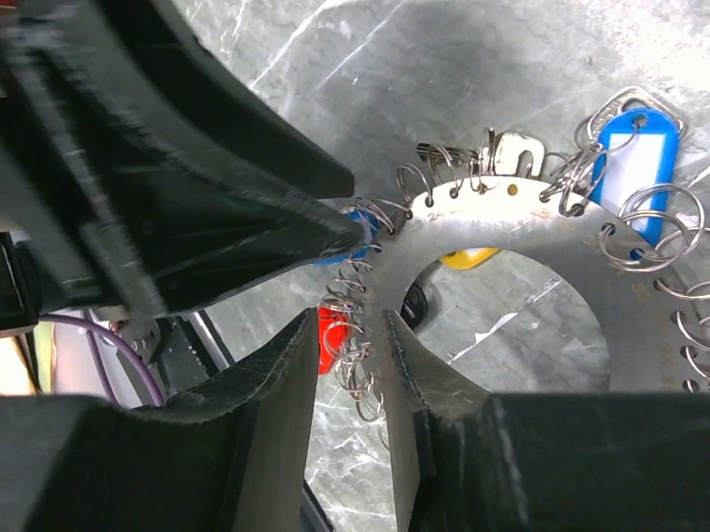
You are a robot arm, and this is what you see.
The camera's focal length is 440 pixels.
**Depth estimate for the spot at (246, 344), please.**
29.5 centimeters

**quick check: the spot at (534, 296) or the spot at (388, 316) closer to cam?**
The spot at (388, 316)

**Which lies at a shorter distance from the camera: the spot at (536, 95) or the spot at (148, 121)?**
The spot at (148, 121)

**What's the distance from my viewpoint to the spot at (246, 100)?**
15.6 centimeters

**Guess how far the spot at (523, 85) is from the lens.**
15.6 centimeters

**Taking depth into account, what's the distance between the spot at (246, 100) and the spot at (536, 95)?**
10.3 centimeters

